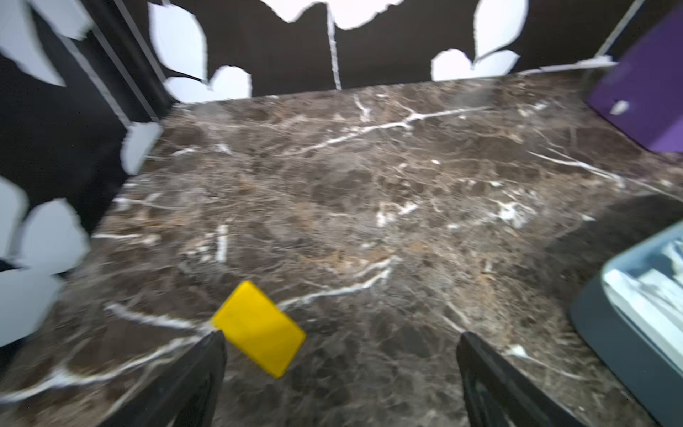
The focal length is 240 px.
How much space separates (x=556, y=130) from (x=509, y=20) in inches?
7.41

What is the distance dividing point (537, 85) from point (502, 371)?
1.389 feet

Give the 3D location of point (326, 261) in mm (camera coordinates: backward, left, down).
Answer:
(-202, 8, 43)

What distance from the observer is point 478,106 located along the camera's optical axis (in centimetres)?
32.3

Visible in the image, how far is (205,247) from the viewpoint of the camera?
217mm

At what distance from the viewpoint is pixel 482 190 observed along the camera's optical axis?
0.776 feet

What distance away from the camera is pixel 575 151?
0.261 meters

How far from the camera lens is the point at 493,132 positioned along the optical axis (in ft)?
0.951

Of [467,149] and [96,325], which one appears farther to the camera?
[467,149]

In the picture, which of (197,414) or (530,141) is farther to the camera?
(530,141)

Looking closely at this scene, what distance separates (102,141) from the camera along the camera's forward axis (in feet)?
0.977

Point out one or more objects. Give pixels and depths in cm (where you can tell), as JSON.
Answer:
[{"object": "tray", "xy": [628, 332]}, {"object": "yellow block", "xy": [258, 332], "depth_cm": 15.0}]

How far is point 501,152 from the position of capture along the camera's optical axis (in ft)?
0.877

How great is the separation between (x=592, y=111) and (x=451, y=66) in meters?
0.193

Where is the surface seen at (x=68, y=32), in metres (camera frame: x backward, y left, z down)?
(-0.277, 0.311, -0.191)

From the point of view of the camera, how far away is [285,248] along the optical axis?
0.693 ft

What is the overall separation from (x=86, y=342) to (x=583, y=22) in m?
0.685
